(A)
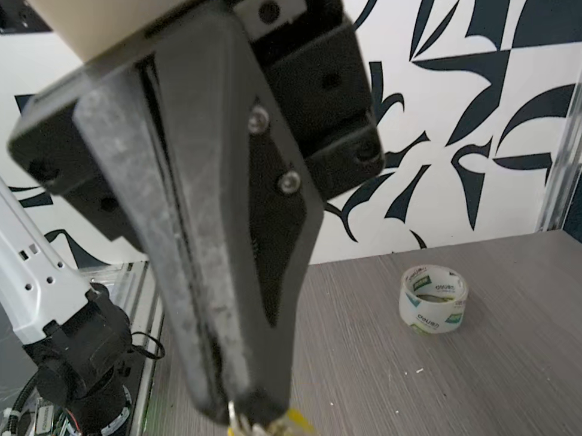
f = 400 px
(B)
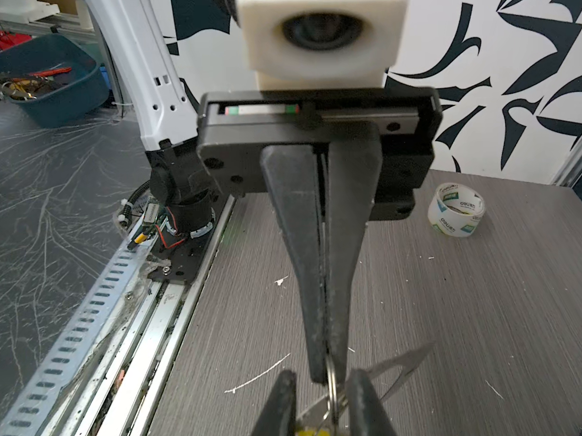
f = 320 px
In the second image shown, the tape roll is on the right.
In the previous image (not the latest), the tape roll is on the right.
